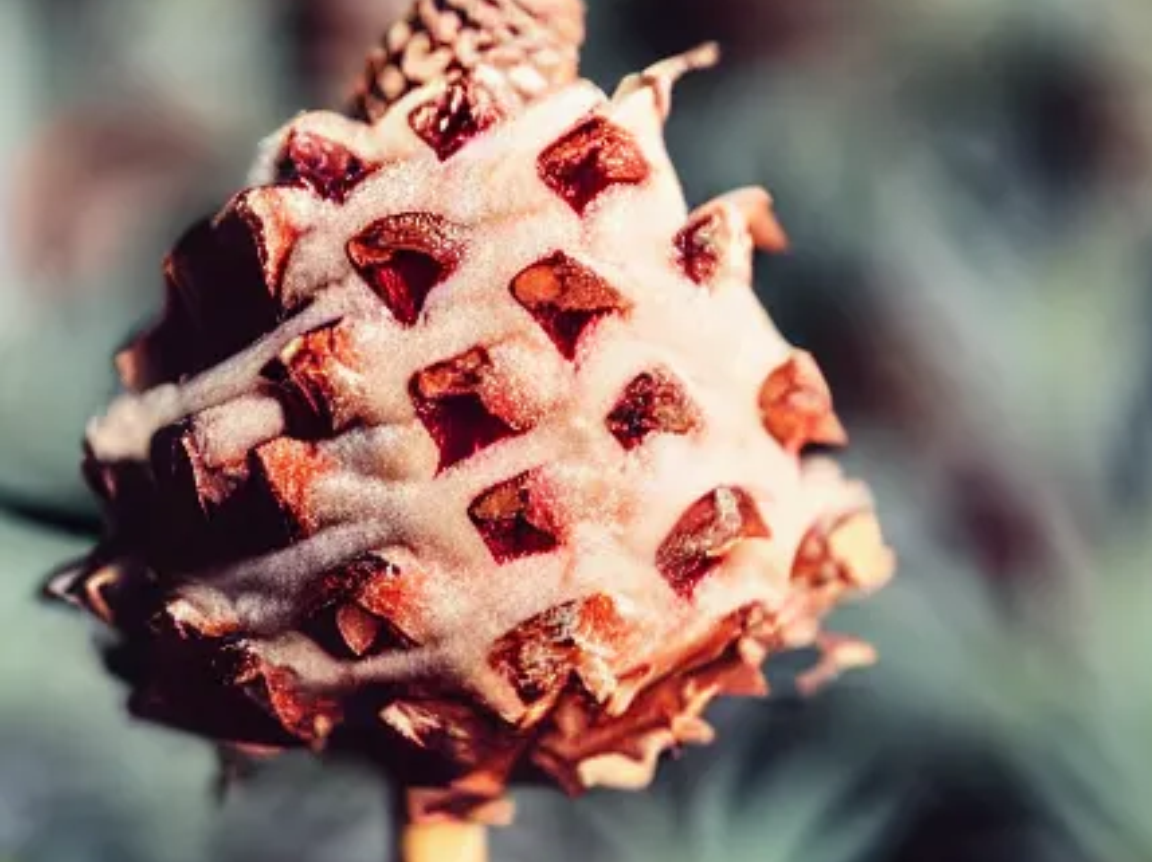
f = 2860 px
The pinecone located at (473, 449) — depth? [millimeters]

The pinecone located at (473, 449) lies at roughly 200 mm from the camera.

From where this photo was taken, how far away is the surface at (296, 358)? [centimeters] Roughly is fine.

The surface at (296, 358) lies at roughly 20 cm from the camera.

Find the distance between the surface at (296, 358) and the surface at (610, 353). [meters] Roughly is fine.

As the crow flies, the surface at (296, 358) to the surface at (610, 353) is 0.02 m.

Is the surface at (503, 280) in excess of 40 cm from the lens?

No

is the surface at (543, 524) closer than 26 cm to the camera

Yes

